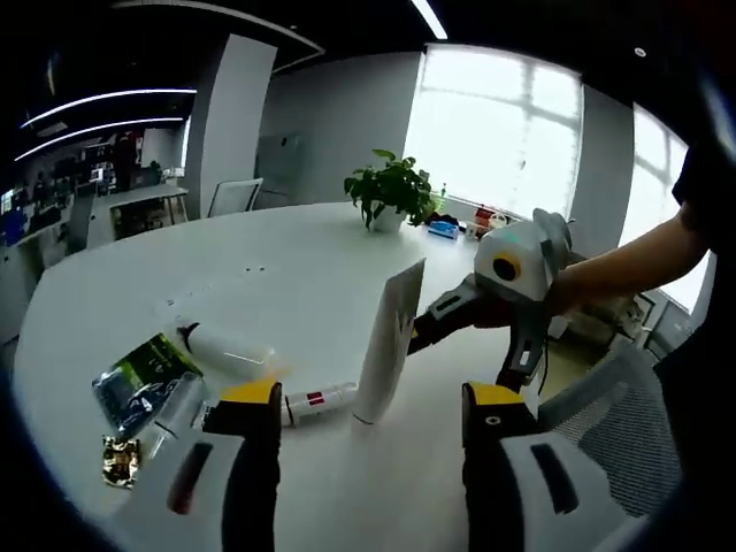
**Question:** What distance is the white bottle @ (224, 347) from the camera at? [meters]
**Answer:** 0.242

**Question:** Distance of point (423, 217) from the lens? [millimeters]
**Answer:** 996

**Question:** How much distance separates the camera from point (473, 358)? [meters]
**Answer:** 0.358

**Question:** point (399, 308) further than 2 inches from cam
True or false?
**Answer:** True.

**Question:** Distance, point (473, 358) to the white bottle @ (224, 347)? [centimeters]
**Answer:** 36.4

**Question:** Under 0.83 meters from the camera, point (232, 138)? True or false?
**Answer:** False.

